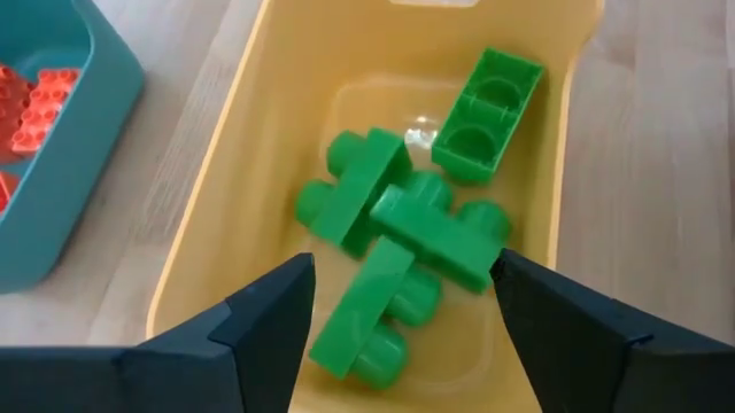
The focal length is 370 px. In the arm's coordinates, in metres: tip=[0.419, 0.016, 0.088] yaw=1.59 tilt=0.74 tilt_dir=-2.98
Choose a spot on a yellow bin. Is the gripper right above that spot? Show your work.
Yellow bin: at (230, 172)
Where the gripper would land: (411, 302)
Offset right in the picture: about -0.073 m
Offset up in the picture: about 0.049 m
Picture right, in the arm's axes = (cos(yaw), sin(yaw)) = (cos(1.59), sin(1.59)) = (-0.019, 1.000)
Picture up, in the arm's axes = (-sin(yaw), cos(yaw)) = (-1.000, -0.019)
Move = offset right * picture right + offset up * picture up = -0.073 * (-0.019, 1.000) + 0.049 * (-1.000, -0.019) = (-0.048, -0.074) m
Goal = tip + move = (0.419, 0.016) + (-0.048, -0.074) = (0.371, -0.058) m
Length of the move = sqrt((-0.048)^2 + (-0.074)^2) = 0.088 m
Lined up (within 0.02 m)? 0.088 >= 0.02, so no
